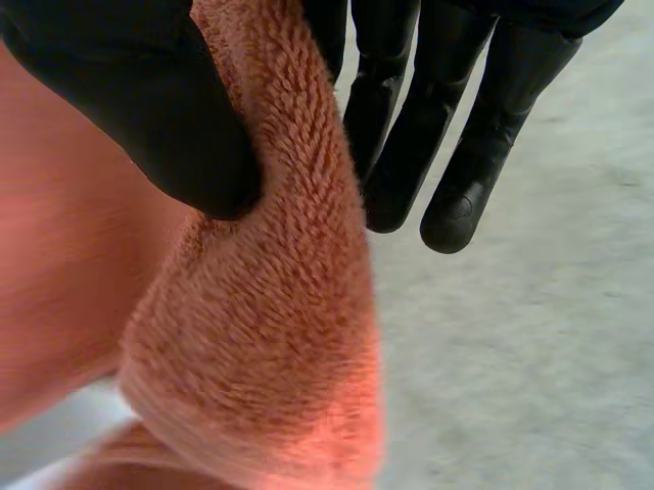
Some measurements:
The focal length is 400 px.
Looking through the camera, the spot at column 420, row 250 is about 59.0 cm away.
The spot at column 531, row 421 sits 53.0 cm from the camera.
The camera depth at the spot at column 417, row 415 is 57.1 cm.
